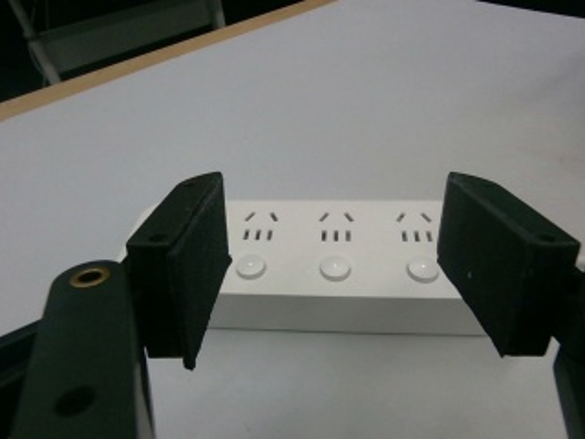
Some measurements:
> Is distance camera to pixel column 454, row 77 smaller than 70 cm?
Yes
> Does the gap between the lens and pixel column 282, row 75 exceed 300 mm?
Yes
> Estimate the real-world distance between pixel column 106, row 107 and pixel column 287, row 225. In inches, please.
I get 11.8 in.
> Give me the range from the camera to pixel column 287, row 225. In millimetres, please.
About 221 mm from the camera.
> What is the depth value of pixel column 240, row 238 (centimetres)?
21.7 cm from the camera.
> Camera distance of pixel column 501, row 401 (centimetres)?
Roughly 17.2 cm from the viewpoint.
